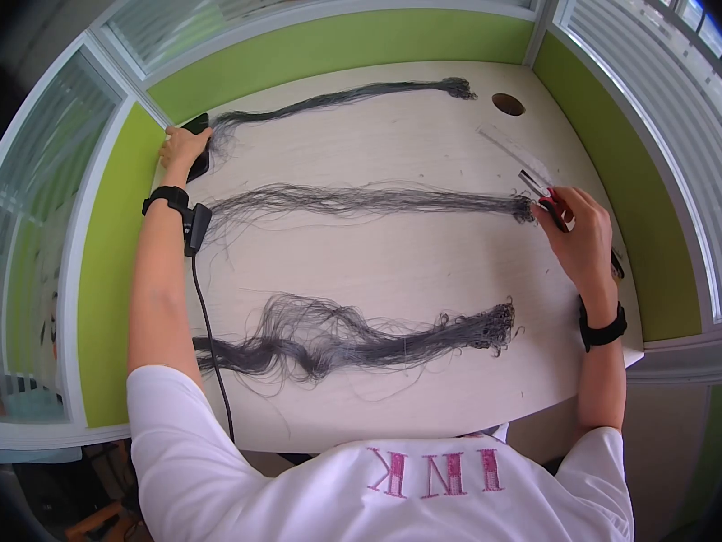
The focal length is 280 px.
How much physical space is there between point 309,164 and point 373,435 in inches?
14.08

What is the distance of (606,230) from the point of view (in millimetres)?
193

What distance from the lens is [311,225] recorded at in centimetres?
34.2

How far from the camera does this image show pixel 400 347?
11.65 inches

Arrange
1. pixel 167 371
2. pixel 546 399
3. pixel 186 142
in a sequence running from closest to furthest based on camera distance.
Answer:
pixel 167 371 → pixel 546 399 → pixel 186 142

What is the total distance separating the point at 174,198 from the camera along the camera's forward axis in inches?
10.74

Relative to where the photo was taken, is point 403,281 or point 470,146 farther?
point 470,146

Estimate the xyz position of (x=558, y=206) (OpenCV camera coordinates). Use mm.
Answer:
(223, -72, 249)

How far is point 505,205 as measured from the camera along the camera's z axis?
1.057ft

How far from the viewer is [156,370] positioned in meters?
0.165

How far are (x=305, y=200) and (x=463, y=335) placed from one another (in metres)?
0.255

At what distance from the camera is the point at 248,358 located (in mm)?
311

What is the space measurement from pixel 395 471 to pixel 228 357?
23.8cm

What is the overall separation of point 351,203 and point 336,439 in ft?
0.951

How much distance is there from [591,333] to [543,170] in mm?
246

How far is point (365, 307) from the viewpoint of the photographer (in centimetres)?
31.2

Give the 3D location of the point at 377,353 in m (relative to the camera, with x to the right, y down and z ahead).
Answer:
(0.018, 0.091, 0.297)

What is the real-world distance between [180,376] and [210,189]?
306 mm

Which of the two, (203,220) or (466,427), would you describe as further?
(203,220)

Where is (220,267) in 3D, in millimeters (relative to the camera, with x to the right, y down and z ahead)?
(-192, -5, 345)

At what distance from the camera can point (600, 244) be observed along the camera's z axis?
193mm

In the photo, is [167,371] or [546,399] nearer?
[167,371]

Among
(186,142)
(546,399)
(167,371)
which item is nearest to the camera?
(167,371)
